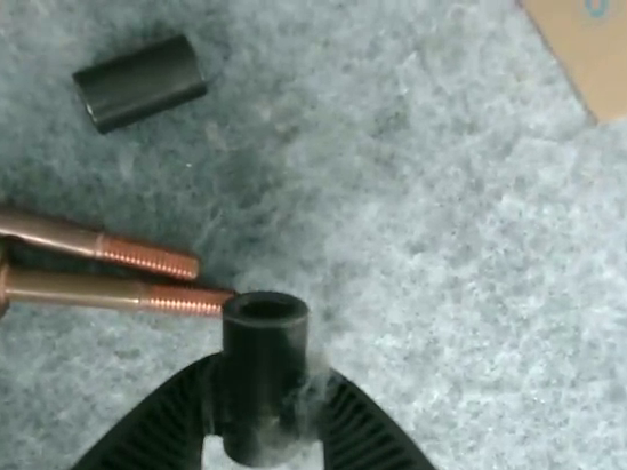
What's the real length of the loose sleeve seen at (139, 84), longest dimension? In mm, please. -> 33
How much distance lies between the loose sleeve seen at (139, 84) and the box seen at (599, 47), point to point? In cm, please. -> 14.4
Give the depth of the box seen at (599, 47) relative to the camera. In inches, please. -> 6.5
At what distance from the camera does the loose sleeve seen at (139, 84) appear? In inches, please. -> 5.6
